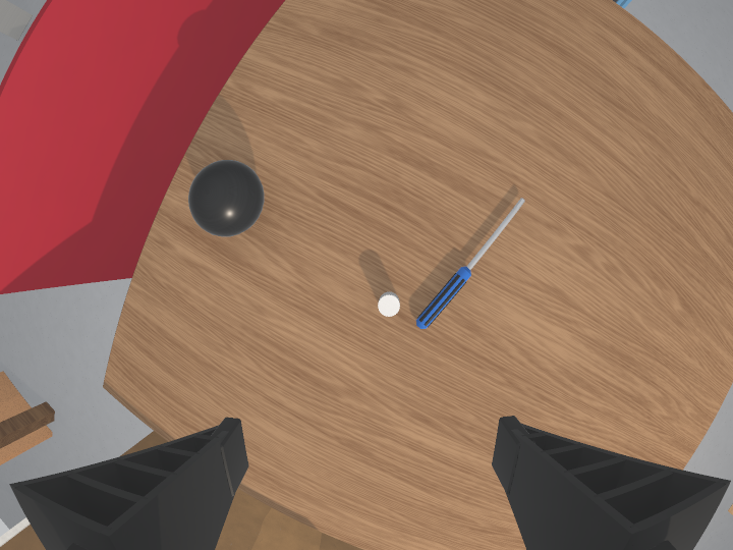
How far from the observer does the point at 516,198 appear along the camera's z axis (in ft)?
0.965

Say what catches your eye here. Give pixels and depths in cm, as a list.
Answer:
- screwdriver (459,278): 29.1 cm
- cap (389,304): 28.6 cm
- ball (226,198): 24.9 cm

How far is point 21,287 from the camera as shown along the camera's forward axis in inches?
14.63

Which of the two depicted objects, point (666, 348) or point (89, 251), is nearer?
point (666, 348)

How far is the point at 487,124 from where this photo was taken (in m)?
0.291

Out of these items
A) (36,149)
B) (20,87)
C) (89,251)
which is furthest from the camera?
(89,251)

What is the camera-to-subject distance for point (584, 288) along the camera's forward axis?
0.965ft

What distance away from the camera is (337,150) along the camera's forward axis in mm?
303

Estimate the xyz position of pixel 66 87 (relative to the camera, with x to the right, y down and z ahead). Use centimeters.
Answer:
(-40.8, -25.6, 30.2)

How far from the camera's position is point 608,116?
0.279 meters

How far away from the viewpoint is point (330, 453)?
0.323 m

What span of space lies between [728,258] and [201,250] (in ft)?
2.054

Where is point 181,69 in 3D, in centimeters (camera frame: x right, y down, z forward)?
(-33.6, -37.3, 49.8)

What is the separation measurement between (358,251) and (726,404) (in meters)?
2.165

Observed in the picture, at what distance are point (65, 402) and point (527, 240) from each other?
7.067 feet

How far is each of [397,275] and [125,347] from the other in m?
0.320

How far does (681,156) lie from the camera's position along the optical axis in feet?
0.896

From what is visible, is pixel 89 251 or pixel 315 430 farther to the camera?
pixel 89 251
